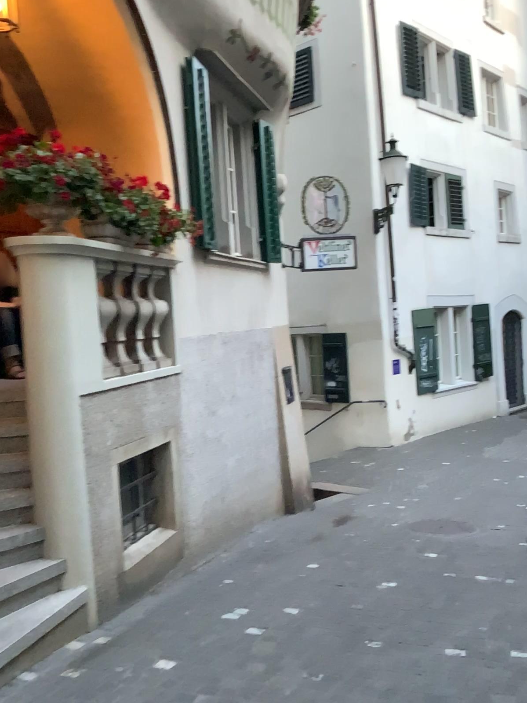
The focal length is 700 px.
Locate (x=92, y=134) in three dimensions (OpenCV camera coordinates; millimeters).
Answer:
(-995, -1264, 4099)

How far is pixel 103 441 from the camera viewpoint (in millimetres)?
4366

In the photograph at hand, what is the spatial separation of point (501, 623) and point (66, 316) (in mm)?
3087

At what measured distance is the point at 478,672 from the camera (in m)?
3.47

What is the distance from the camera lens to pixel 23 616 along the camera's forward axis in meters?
3.61

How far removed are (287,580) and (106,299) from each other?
2.31m

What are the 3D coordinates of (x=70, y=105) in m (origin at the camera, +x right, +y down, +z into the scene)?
(-1.14, -1.45, 4.12)

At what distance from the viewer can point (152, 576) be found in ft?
15.9

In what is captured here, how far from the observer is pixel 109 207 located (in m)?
4.38

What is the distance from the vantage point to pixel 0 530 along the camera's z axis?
392 cm

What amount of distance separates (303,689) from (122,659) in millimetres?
949

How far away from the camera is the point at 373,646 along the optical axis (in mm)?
3776

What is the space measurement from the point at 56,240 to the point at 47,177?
1.15ft

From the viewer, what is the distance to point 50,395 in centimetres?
407

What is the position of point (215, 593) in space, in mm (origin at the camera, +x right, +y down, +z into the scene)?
(-320, 1597, 4672)

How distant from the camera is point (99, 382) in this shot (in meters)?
4.33
